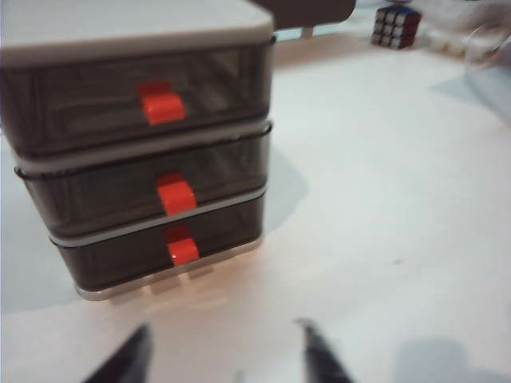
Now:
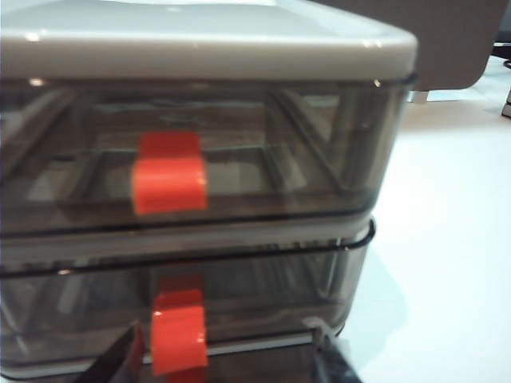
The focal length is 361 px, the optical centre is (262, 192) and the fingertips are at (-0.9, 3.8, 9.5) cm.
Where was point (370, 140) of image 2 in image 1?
[260, 74]
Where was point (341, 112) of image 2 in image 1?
[241, 60]
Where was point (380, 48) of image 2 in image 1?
[255, 25]
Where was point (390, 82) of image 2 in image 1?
[263, 43]
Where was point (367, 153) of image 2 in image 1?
[260, 82]
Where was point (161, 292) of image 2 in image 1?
[159, 179]
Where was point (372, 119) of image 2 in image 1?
[258, 62]
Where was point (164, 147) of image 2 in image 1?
[153, 89]
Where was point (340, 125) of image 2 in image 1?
[243, 67]
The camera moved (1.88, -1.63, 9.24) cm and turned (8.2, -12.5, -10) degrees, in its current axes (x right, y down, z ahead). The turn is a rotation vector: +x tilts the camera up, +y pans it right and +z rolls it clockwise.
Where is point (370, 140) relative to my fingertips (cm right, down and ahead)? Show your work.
In image 1: (260, 74)
Lens distortion: small, but the shift is too small to rely on once the turn is undone
Depth: about 10.8 cm
Right of the camera = (x - centre x) * depth / focal length = (370 - 262) * 10.8 / 361 = 3.2 cm
Down from the camera = (y - centre y) * depth / focal length = (140 - 192) * 10.8 / 361 = -1.6 cm
Offset = (right, down, depth) - fingertips = (3.2, -1.6, 10.8) - (-0.9, 3.8, 9.5) = (4.1, -5.4, 1.3) cm
Would closing now pinch that exact spot? no
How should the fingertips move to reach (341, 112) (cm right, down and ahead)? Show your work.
In image 1: (241, 60)
Lens distortion: small
Without the rotation = (241, 60) rotated by (-8.2, 12.5, 10) degrees = (338, 119)
Shift in y = 119 - 112 = 7 px, too small to triangulate
Depth: about 10.2 cm
Right of the camera = (x - centre x) * depth / focal length = (341 - 262) * 10.2 / 361 = 2.2 cm
Down from the camera = (y - centre y) * depth / focal length = (112 - 192) * 10.2 / 361 = -2.3 cm
Offset = (right, down, depth) - fingertips = (2.2, -2.3, 10.2) - (-0.9, 3.8, 9.5) = (3.1, -6.1, 0.7) cm
Would closing now pinch that exact spot? no
